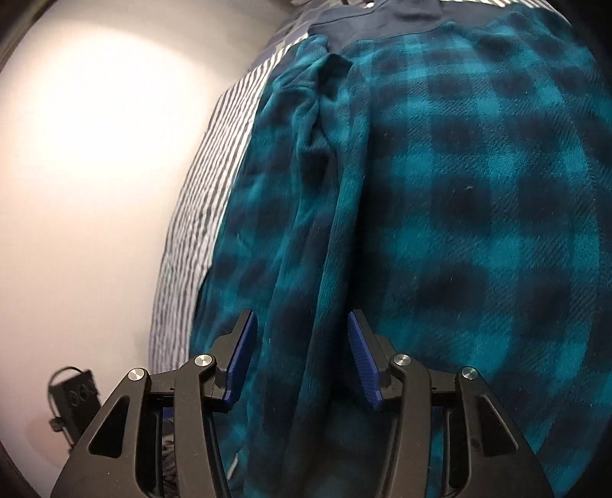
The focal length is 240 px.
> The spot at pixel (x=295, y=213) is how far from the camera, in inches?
About 7.2in.
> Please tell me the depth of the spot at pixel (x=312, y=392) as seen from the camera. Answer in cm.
About 12.7cm.
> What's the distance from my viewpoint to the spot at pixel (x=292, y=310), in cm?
About 15.2cm.
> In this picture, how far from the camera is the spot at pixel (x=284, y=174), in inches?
About 7.9in.
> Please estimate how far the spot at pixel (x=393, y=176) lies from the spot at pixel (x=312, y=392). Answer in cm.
About 14.1cm.
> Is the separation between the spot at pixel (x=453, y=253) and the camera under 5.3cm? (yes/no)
No.
